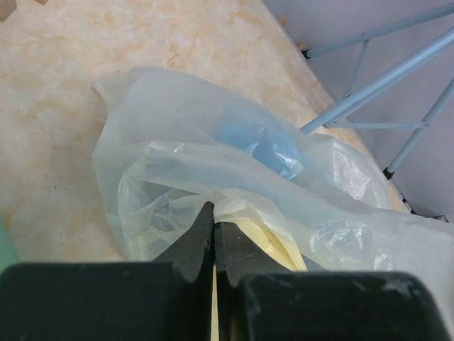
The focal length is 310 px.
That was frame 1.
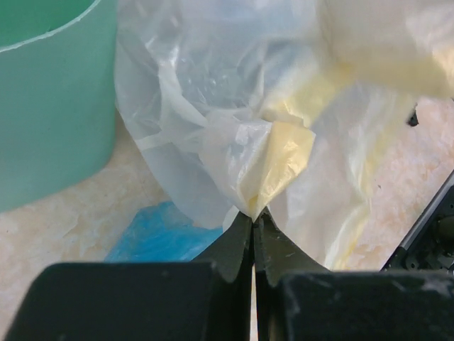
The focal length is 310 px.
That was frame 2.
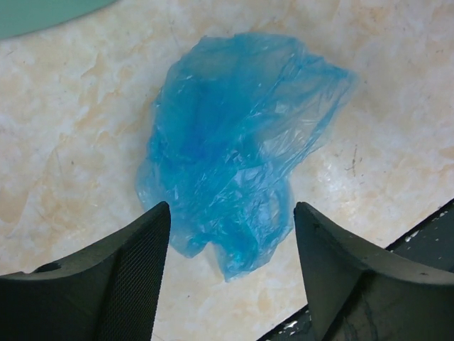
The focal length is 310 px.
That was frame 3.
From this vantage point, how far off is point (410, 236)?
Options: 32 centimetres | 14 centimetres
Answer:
32 centimetres
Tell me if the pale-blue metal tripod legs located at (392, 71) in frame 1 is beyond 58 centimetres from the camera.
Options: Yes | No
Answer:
No
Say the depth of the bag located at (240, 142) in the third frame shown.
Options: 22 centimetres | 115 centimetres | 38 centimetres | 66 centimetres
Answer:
22 centimetres
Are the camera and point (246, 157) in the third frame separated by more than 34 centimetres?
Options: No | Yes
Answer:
No
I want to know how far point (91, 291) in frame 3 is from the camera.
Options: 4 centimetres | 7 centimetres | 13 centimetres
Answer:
7 centimetres
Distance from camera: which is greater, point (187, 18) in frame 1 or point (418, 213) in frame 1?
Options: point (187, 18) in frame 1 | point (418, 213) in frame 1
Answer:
point (418, 213) in frame 1
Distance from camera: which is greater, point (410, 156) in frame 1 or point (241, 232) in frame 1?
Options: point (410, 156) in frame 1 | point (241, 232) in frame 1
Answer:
point (410, 156) in frame 1
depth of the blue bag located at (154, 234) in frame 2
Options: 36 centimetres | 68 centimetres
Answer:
36 centimetres
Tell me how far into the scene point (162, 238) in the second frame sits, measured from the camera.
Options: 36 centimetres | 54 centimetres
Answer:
36 centimetres
